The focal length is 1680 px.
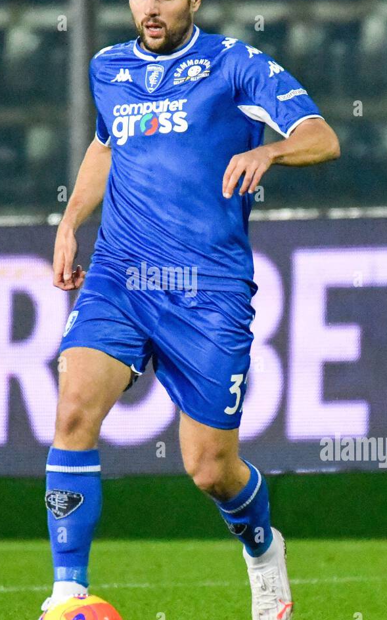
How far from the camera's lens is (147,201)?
4.92 m

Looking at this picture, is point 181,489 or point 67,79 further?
point 67,79

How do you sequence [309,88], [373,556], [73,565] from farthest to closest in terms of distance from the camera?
[309,88] > [373,556] > [73,565]

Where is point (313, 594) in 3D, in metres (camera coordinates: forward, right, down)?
(6.61, 0.47, 1.12)

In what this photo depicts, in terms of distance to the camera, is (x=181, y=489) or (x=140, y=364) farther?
(x=181, y=489)

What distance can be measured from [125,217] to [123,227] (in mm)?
30

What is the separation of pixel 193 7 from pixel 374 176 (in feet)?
19.0

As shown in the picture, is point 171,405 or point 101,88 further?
point 171,405

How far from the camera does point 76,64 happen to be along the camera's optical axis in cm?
908

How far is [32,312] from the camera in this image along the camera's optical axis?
874cm

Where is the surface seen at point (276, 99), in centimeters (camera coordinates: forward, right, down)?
(475, 24, -60)

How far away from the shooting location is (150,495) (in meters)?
8.86

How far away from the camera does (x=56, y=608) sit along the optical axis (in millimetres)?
4537

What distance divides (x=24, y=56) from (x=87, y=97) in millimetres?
2424

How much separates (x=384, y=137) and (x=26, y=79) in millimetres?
2434

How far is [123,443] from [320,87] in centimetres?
331

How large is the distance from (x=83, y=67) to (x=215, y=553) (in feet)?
8.94

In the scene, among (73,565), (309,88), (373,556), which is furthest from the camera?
(309,88)

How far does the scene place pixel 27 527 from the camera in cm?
896

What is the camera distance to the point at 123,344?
477 cm

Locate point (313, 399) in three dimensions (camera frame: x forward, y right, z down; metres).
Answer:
(8.58, 0.61, 0.46)

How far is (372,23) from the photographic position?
11.1m

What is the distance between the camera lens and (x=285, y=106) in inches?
186
